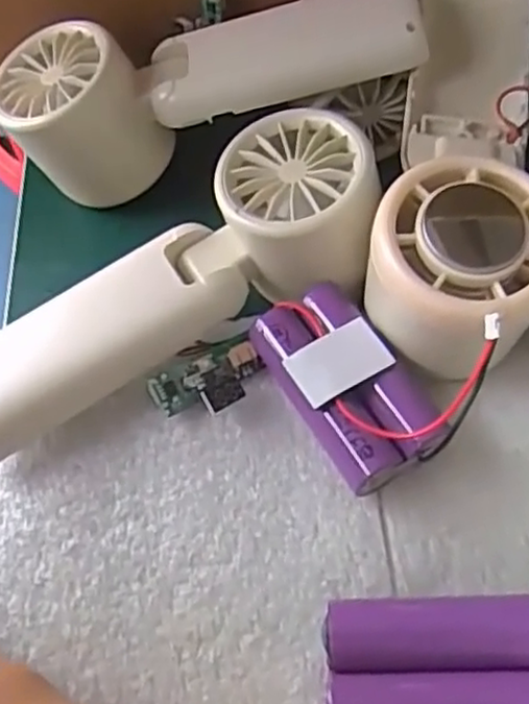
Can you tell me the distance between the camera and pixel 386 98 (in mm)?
287

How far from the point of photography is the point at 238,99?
0.885ft

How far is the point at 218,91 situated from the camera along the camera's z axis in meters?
0.270

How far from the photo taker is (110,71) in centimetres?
27.6

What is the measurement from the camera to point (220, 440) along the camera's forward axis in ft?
0.820

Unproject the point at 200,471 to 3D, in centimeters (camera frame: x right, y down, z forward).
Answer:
(-2.0, 3.8, 24.6)

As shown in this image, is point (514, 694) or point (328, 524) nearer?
point (514, 694)

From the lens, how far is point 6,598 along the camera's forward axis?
0.237m

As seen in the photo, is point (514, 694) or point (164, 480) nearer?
point (514, 694)

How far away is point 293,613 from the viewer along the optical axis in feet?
0.729

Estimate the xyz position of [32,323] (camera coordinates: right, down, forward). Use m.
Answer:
(-0.079, -0.010, 0.262)

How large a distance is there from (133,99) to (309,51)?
0.073 m

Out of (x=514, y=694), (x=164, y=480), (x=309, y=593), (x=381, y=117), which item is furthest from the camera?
(x=381, y=117)

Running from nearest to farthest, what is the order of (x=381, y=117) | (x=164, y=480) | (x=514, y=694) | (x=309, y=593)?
(x=514, y=694) → (x=309, y=593) → (x=164, y=480) → (x=381, y=117)

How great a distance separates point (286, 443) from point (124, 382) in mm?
58

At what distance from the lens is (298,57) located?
0.259 m

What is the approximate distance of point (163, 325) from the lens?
251 millimetres

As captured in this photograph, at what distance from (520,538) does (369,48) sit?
169 mm

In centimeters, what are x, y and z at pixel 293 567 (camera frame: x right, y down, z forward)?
(0.9, 6.3, 22.8)

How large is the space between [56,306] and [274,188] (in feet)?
0.283

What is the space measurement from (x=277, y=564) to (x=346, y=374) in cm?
6.0
